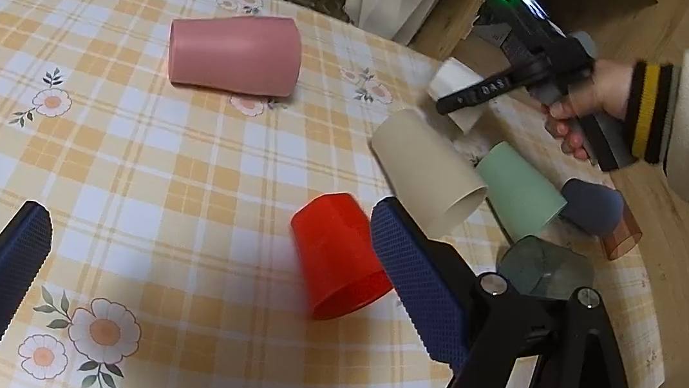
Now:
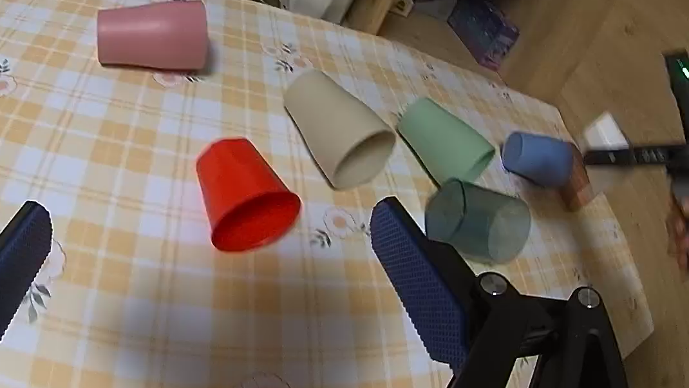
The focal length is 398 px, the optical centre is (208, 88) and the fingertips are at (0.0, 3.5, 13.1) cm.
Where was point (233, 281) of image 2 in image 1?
[324, 352]
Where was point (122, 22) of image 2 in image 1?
[203, 37]
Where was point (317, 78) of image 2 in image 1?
[412, 119]
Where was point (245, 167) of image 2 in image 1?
[353, 231]
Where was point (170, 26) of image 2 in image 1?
[257, 46]
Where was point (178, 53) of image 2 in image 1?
[264, 78]
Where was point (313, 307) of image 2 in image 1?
[397, 374]
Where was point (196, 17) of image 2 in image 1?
[287, 39]
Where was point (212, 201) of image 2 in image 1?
[316, 271]
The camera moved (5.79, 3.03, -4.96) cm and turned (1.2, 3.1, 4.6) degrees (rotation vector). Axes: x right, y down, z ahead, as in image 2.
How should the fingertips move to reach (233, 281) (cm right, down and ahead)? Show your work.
Same point in image 1: (324, 352)
Lens distortion: too large to triangulate
Depth by eye ≈ 25.2 cm
Right of the camera ≈ 1.7 cm
Down from the camera ≈ 13.4 cm
From the fingertips = (right, down, depth) - fingertips = (1.7, 13.4, 25.2) - (0.0, 3.5, 13.1) = (1.7, 9.9, 12.1) cm
Would the fingertips close on that exact spot? no
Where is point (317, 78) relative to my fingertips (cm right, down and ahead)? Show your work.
Same point in image 1: (412, 119)
Lens distortion: too large to triangulate
Depth by eye ≈ 37.4 cm
Right of the camera ≈ 10.5 cm
Down from the camera ≈ -1.0 cm
From the fingertips = (right, down, depth) - fingertips = (10.5, -1.0, 37.4) - (0.0, 3.5, 13.1) = (10.5, -4.5, 24.3) cm
Would the fingertips close on that exact spot? no
